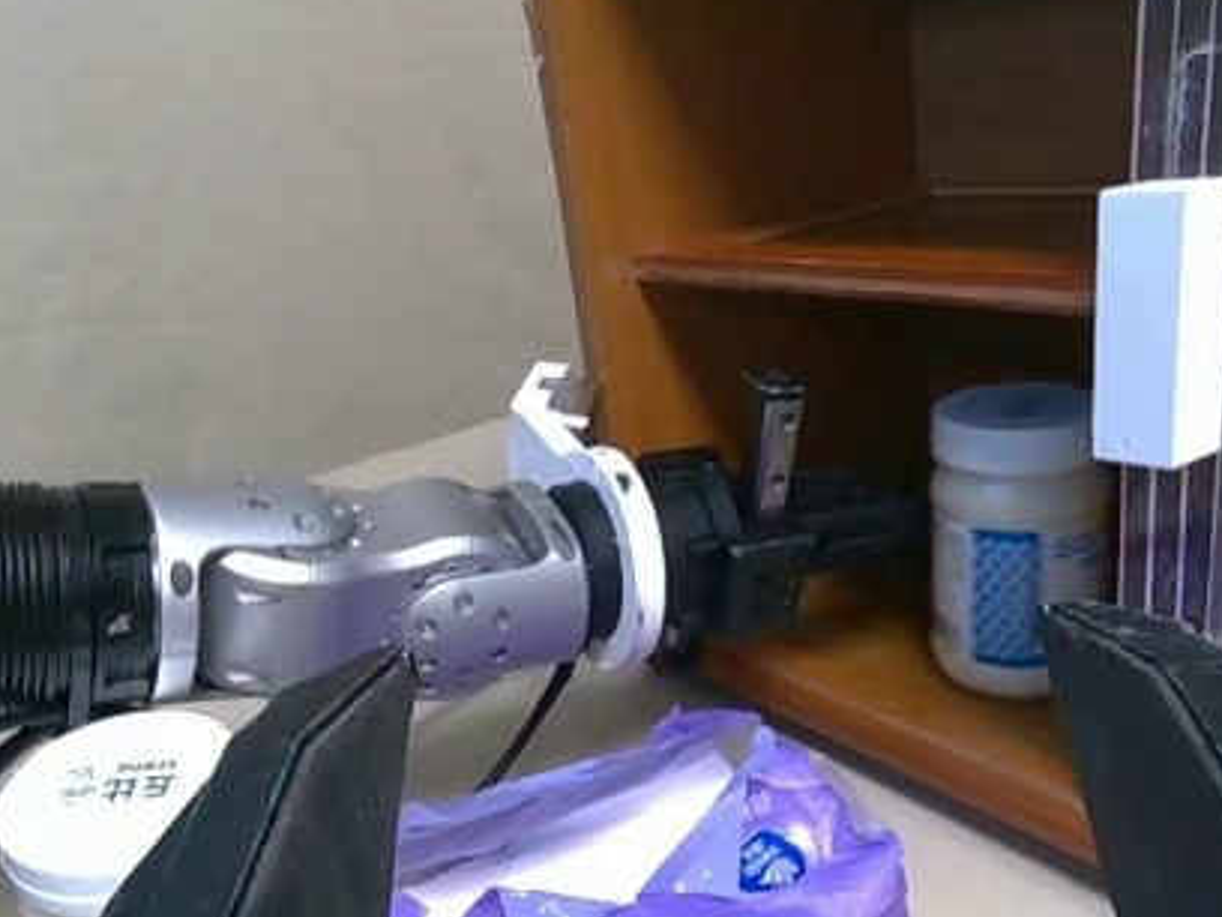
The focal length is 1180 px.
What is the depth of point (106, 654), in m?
0.280
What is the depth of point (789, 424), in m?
0.348
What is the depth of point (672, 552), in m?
0.342
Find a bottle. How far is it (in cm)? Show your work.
Pixel: (1022, 492)
Edges: (1021, 385), (1021, 696)
Span in the image = 696 - 385 = 311 px
Real span ~ 9.7 cm
Depth = focal length * real span / span in the image = 1180 * 9.7 / 311 = 36.8 cm
